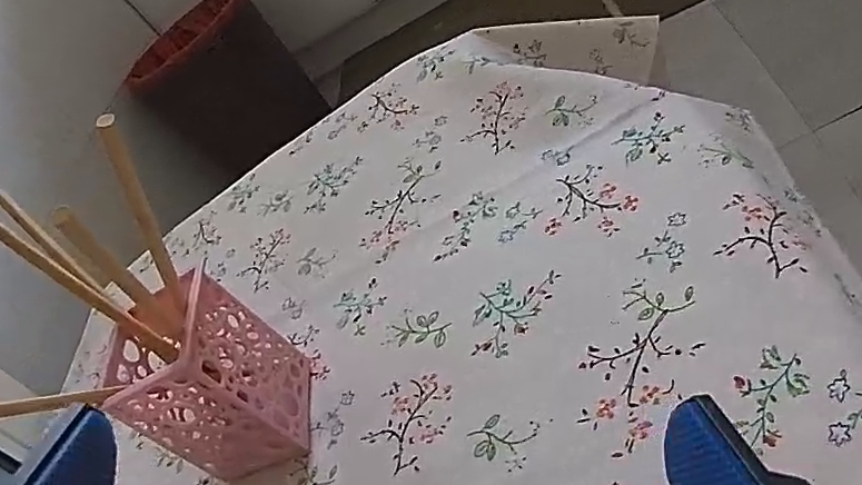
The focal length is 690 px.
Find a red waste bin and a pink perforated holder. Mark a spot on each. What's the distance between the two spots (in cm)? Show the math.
Red waste bin: at (223, 77), depth ≈ 102.8 cm
Pink perforated holder: at (235, 398), depth ≈ 33.7 cm
Difference across the image ≈ 36.1 cm
Depth difference = 102.8 − 33.7 = 69.1 cm
Straight-line distance = √(difference across the image² + depth difference²) = √(36.1² + 69.1²) = 78.0 cm
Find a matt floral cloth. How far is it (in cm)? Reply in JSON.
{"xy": [513, 253], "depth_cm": 37.8}
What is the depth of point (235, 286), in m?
0.52
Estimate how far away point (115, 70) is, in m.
1.12
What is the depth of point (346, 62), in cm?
133.7
